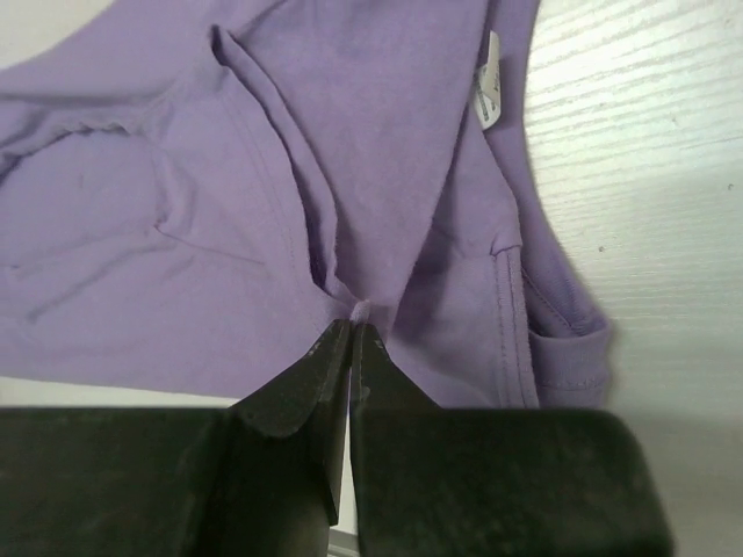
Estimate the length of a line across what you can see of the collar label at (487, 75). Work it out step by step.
Actual size ≈ 3.1 cm
Endpoints: (487, 44), (487, 128)
Size in the image = 128 - 44 = 84 px
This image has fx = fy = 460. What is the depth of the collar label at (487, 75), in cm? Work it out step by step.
Distance = focal length · actual size / size in the image = 460 · 3.1 / 84 = 17.0 cm
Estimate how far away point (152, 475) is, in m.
0.031
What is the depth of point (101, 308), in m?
0.338
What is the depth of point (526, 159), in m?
0.166
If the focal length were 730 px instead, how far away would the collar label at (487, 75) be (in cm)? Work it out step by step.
Distance = focal length · actual size / size in the image = 730 · 3.1 / 84 = 26.9 cm
